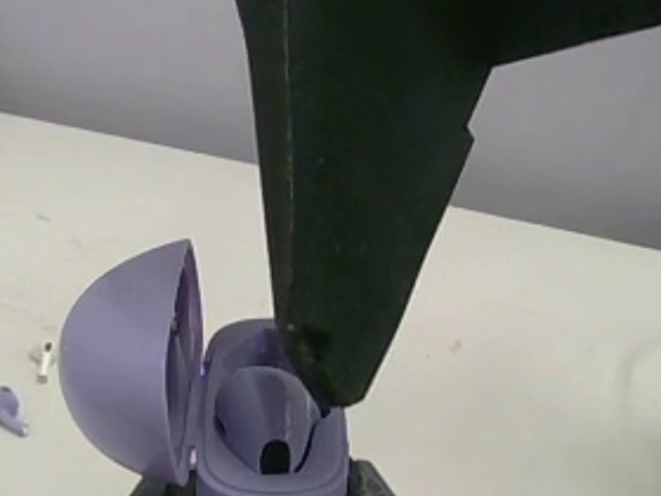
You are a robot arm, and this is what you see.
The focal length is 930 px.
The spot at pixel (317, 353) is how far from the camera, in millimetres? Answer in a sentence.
The spot at pixel (317, 353) sits 106 millimetres from the camera.
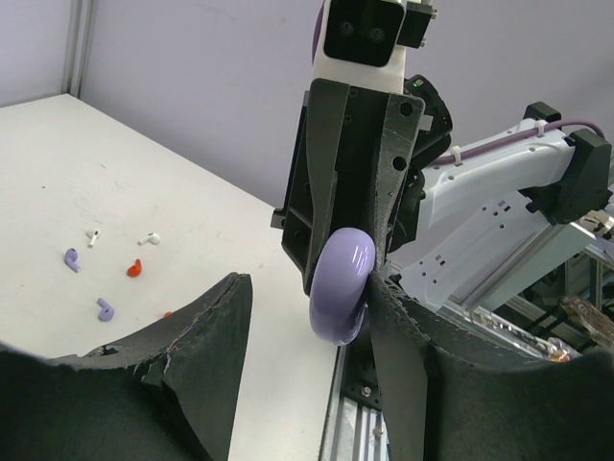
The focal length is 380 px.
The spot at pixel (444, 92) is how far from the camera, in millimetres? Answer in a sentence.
The spot at pixel (444, 92) sits 682 millimetres from the camera.
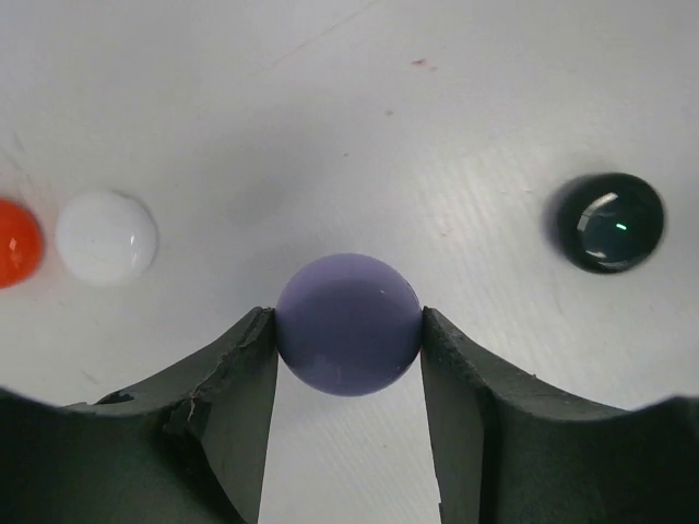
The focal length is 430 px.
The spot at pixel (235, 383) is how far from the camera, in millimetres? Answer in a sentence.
The spot at pixel (235, 383) sits 94 millimetres from the camera.
